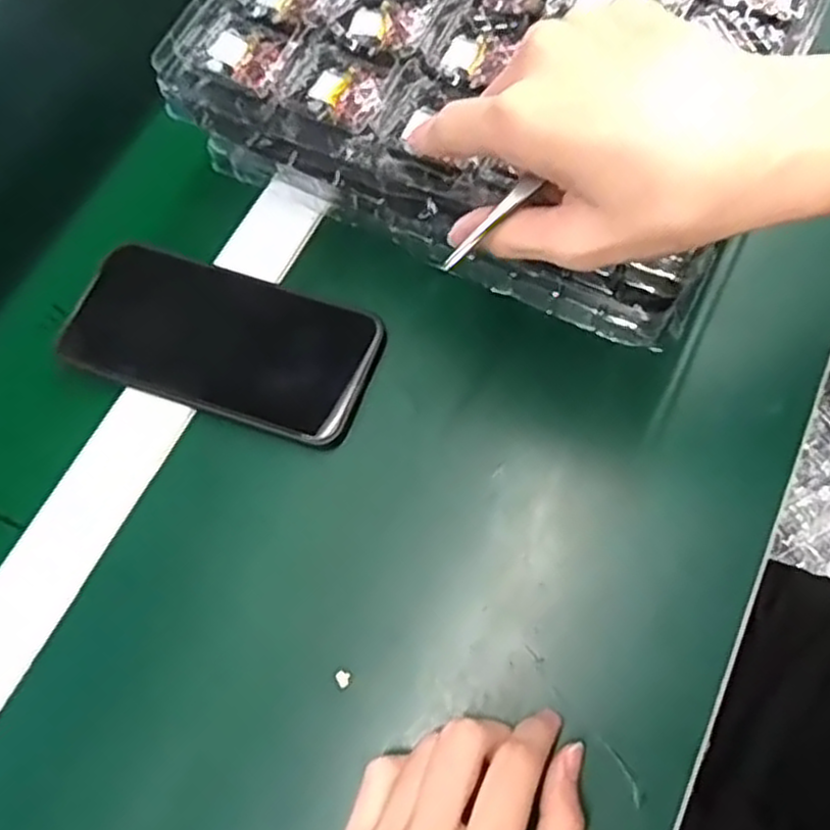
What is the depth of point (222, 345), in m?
0.403
